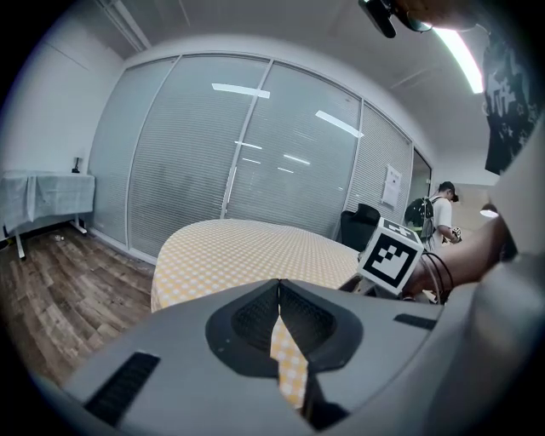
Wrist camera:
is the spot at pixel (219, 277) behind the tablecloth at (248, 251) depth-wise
nope
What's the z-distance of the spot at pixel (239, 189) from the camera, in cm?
I'd estimate 103.1 cm.
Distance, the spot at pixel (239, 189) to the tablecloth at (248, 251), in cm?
About 73.1 cm, straight-line.
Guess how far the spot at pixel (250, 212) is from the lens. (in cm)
107.8 cm or so.
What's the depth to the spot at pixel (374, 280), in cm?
About 12.9 cm.
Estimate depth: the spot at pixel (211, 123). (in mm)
891 mm.
